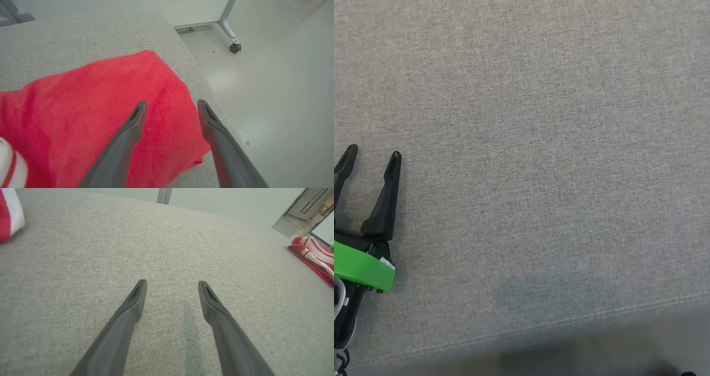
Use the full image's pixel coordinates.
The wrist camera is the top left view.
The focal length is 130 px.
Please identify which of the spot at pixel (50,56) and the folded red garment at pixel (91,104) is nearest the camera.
folded red garment at pixel (91,104)
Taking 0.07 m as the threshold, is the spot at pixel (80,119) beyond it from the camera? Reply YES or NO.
YES
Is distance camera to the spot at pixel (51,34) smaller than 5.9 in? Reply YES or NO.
NO
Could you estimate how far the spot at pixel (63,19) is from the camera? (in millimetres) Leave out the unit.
231
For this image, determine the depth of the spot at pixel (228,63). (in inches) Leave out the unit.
27.9
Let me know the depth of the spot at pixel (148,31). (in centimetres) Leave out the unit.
25.1
